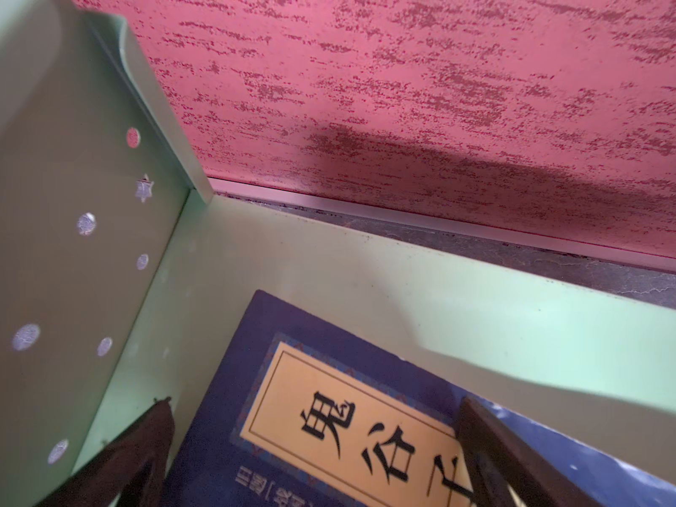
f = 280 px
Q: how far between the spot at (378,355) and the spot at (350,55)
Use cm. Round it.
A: Best guess: 25 centimeters.
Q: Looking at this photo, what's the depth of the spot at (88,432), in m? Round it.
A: Maybe 0.09 meters.
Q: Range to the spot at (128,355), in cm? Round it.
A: The camera is 10 centimeters from the spot at (128,355).
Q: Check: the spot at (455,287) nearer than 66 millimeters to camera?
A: no
